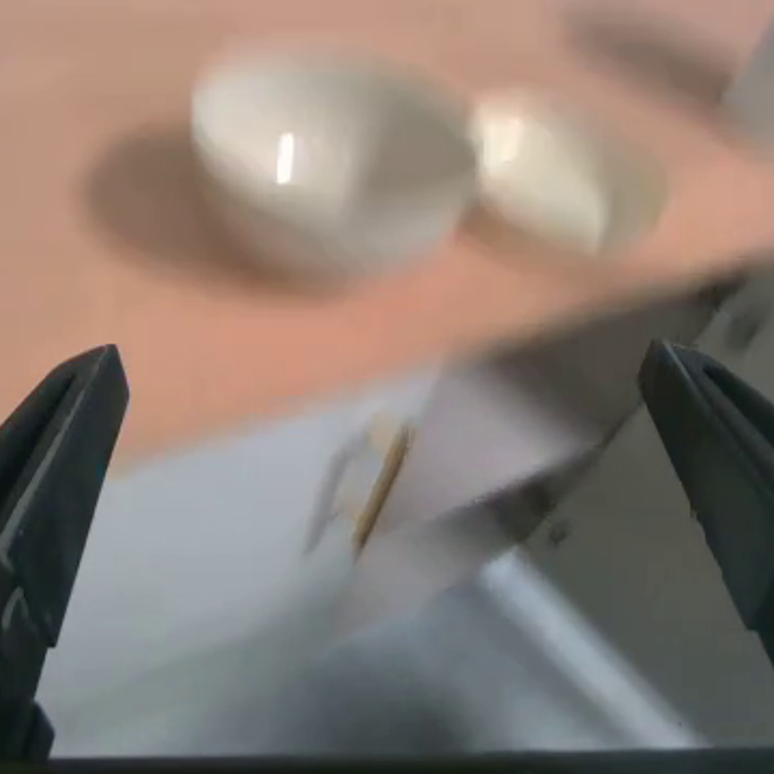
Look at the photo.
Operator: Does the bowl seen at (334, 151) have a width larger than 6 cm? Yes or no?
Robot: yes
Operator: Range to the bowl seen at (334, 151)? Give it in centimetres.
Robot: 40.6
